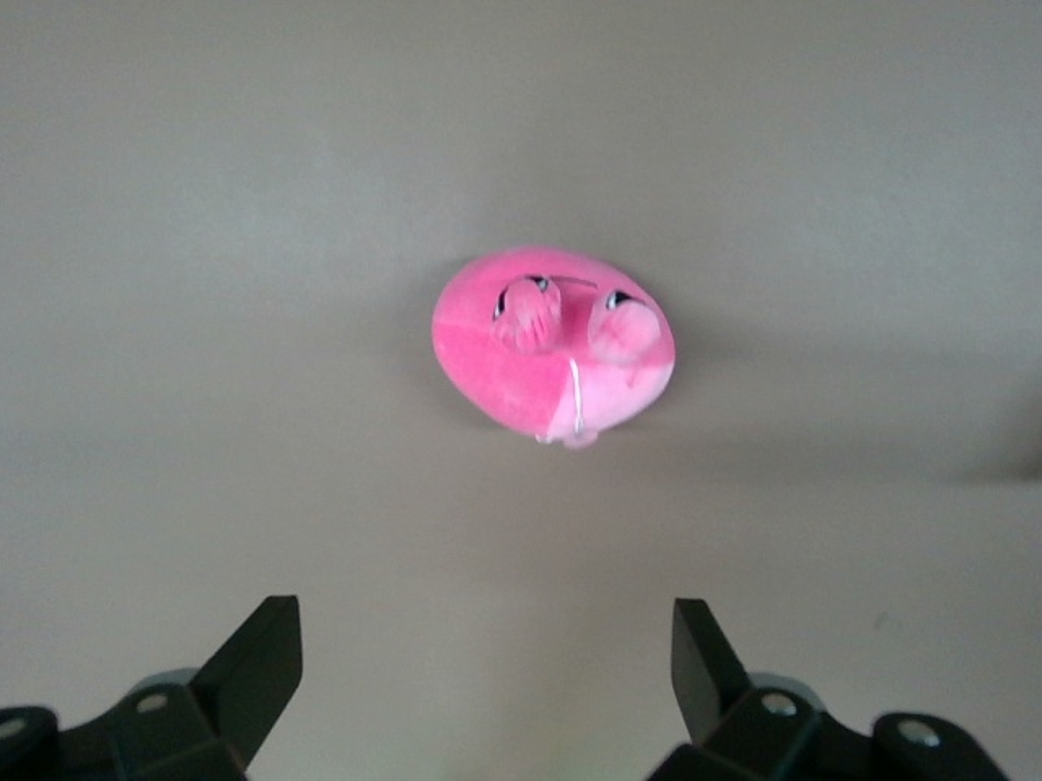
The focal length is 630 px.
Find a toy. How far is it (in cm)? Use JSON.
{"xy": [551, 340], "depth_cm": 42.4}
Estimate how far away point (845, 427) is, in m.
0.576
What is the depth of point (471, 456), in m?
0.591
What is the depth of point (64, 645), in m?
0.638
